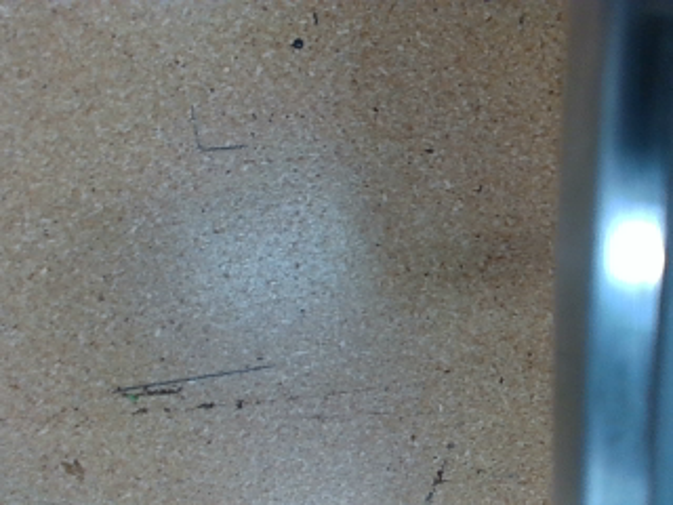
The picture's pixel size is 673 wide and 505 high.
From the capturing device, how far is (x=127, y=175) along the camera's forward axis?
231mm

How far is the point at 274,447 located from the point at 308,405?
22 millimetres

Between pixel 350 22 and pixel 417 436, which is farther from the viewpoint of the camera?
pixel 417 436

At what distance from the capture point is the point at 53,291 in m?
0.24

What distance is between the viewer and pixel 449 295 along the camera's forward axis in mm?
246

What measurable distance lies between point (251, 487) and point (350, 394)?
55 millimetres

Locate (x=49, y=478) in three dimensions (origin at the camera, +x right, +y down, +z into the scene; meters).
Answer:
(-0.116, 0.089, 0.253)

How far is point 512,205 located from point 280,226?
0.09 meters

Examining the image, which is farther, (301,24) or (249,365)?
(249,365)

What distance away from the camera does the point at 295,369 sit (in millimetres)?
249

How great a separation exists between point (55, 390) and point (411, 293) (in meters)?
0.14

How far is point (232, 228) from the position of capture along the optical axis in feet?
0.78

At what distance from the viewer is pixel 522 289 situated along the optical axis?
0.810 ft

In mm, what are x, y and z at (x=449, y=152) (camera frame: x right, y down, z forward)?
(37, -35, 235)

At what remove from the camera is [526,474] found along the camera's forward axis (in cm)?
26.2

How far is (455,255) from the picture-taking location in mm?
243

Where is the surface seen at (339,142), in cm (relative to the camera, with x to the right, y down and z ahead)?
(-0.2, -3.9, 23.2)

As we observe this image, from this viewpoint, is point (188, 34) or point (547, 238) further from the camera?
point (547, 238)

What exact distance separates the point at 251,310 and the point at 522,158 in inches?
4.55

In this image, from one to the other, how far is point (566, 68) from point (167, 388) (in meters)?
0.19

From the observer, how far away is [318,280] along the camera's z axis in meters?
0.24
